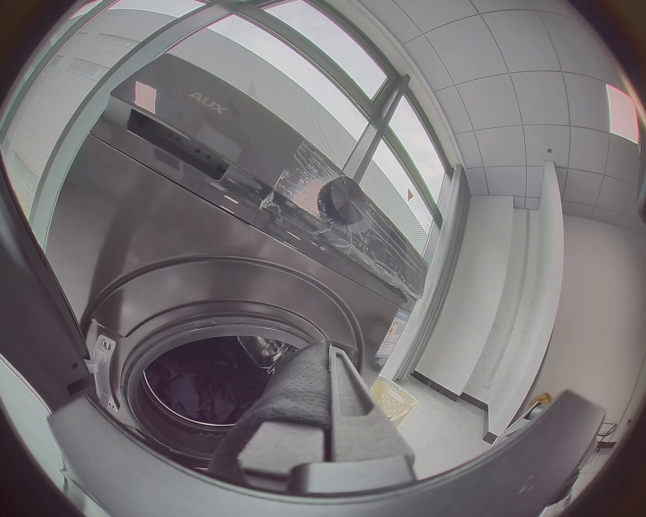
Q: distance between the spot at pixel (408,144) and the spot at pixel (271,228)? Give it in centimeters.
196cm
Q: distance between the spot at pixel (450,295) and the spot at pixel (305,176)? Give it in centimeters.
256cm
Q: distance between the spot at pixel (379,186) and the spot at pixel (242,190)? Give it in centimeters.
137cm
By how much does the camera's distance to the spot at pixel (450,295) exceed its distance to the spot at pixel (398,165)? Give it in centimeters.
55cm
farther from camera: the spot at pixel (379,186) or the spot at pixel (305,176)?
the spot at pixel (379,186)
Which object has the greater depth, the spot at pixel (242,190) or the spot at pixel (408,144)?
the spot at pixel (408,144)
